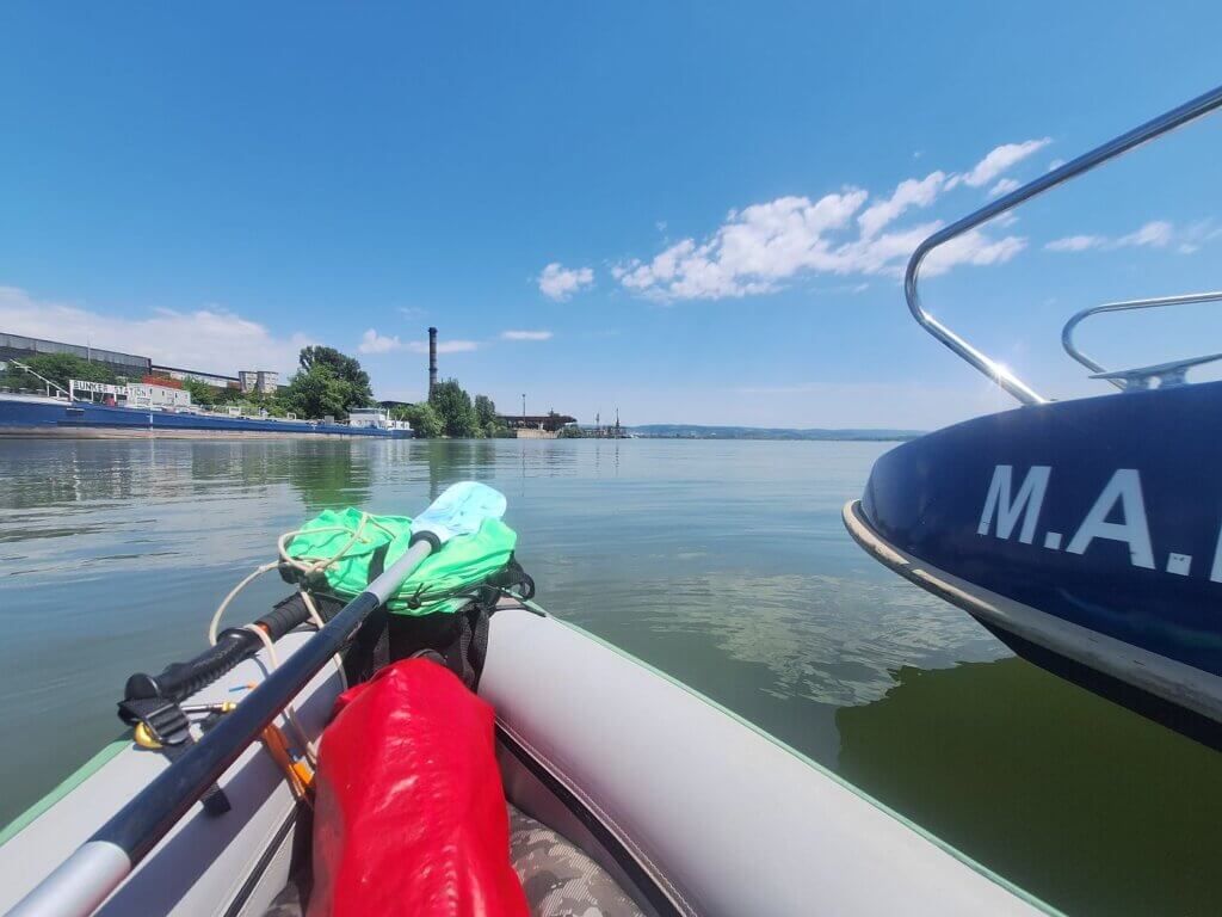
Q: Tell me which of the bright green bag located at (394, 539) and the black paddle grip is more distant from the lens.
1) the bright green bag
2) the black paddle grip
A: 1)
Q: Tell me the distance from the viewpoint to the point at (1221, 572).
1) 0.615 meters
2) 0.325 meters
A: 1)
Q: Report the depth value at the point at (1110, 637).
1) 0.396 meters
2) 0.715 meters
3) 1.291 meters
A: 2)
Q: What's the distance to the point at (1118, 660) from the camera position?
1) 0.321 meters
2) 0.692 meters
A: 2)
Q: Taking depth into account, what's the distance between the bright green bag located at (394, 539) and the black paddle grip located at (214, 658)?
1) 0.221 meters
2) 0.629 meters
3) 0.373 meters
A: 3)
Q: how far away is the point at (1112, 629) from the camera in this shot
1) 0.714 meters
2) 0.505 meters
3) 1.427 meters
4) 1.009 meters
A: 1)
